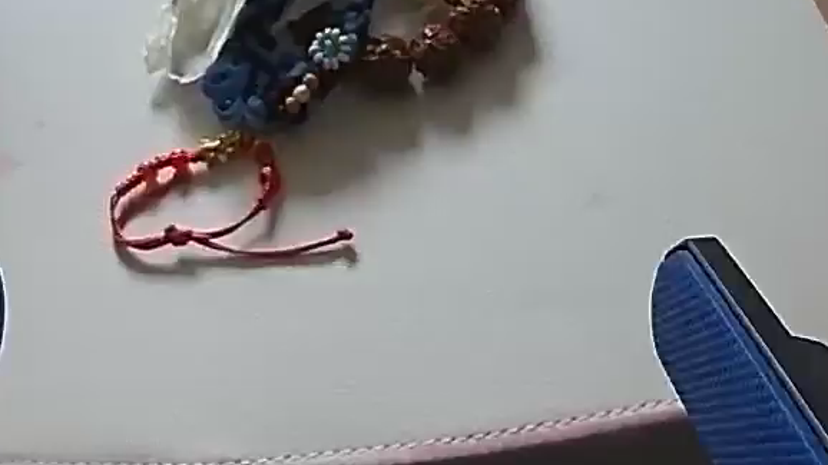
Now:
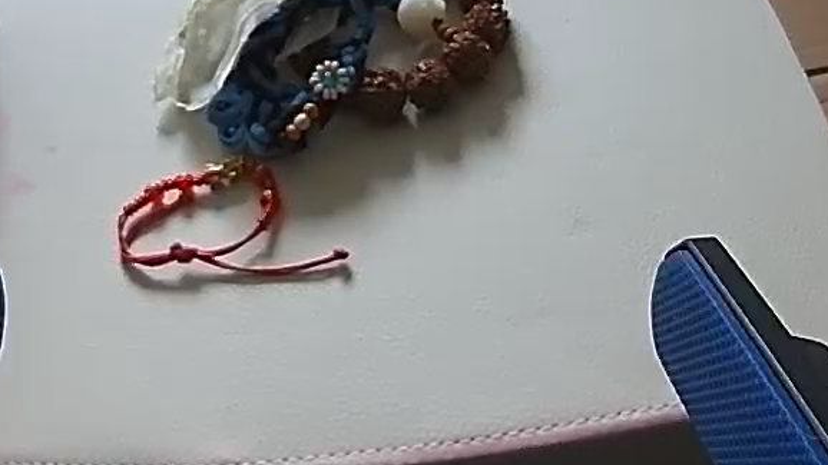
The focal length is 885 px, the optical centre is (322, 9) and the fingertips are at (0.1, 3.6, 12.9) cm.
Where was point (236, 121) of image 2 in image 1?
[232, 93]
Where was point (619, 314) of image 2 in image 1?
[630, 300]
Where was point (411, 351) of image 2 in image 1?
[417, 337]
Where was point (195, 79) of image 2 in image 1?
[189, 49]
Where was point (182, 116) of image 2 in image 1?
[176, 89]
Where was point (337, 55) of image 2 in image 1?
[338, 21]
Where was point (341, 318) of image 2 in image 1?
[345, 303]
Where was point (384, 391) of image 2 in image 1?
[389, 380]
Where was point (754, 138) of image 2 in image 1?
[774, 103]
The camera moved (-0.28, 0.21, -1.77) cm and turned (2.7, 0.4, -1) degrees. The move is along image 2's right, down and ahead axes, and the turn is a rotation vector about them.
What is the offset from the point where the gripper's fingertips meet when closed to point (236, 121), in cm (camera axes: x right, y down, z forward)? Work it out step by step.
Same point in image 1: (232, 93)
Lens distortion: small
Corrected for the turn = (232, 93) rotated by (-2.7, -0.4, 1) degrees = (223, 134)
Parallax in x = 223 - 236 = -13 px
Pixels from centre = 223 - 322 = -99 px
Depth = (focal length * move right - pixels from centre * move ahead) / parallax = (885 * (-0.28) - (-99) * (-1.77)) / (-13) = (-247.8 - 175.23) / (-13) = -423.03 / (-13) = 32.5 cm
Right of the camera = (x - centre x) * depth / focal length = (236 - 322) * 32.5 / 885 = -3.2 cm
Down from the camera = (y - centre y) * depth / focal length = (121 - 9) * 32.5 / 885 = 4.1 cm
From the fingertips = (right, down, depth) - fingertips = (-3.2, 4.1, 32.5) - (0.1, 3.6, 12.9) = (-3.3, 0.5, 19.6) cm
Between the fingers? no
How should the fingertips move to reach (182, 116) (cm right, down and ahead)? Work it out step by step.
Same point in image 1: (176, 89)
Lens distortion: small
Corrected for the turn = (176, 89) rotated by (-2.7, -0.4, 1) degrees = (167, 129)
Parallax in x = 167 - 182 = -15 px
Pixels from centre = 167 - 322 = -155 px
Depth = (focal length * move right - pixels from centre * move ahead) / parallax = (885 * (-0.28) - (-155) * (-1.77)) / (-15) = (-247.8 - 274.35) / (-15) = -522.15 / (-15) = 34.8 cm
Right of the camera = (x - centre x) * depth / focal length = (182 - 322) * 34.8 / 885 = -5.5 cm
Down from the camera = (y - centre y) * depth / focal length = (116 - 9) * 34.8 / 885 = 4.2 cm
From the fingertips = (right, down, depth) - fingertips = (-5.5, 4.2, 34.8) - (0.1, 3.6, 12.9) = (-5.6, 0.6, 21.9) cm
Between the fingers? no
